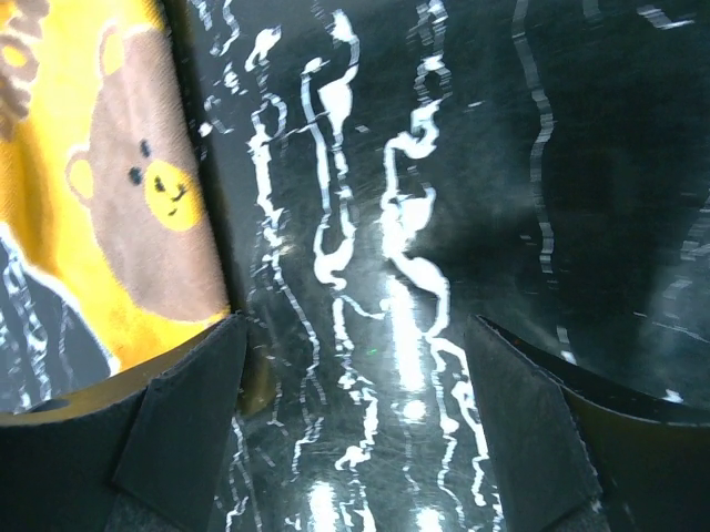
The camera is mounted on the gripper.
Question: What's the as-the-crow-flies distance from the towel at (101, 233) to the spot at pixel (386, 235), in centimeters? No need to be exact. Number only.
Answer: 19

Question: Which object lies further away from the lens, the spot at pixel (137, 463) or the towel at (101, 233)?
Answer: towel at (101, 233)

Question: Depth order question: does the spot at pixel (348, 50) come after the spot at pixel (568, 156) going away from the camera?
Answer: yes

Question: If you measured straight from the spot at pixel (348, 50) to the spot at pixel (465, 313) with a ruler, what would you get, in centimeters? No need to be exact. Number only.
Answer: 12

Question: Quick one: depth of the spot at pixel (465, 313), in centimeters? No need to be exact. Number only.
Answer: 19

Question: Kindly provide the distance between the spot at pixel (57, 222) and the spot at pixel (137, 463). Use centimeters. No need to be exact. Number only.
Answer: 27

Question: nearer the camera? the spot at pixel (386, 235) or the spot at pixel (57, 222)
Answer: spot at pixel (386, 235)

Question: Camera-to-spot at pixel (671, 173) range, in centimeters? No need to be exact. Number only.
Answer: 15

